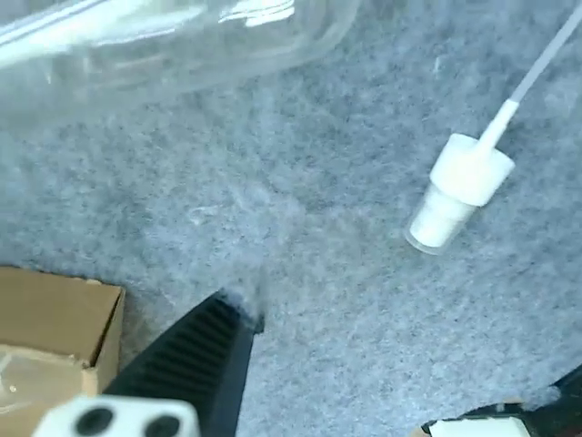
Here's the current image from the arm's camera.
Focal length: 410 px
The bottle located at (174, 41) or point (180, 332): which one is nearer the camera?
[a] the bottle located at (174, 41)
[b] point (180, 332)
b
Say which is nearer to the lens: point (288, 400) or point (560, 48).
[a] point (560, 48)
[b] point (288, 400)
a
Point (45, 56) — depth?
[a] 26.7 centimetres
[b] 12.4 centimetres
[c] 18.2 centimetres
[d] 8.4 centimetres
b
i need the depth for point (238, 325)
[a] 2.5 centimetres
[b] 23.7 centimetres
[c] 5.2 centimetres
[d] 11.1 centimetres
d
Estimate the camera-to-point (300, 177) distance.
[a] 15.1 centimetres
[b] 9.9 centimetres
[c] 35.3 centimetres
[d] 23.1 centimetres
a
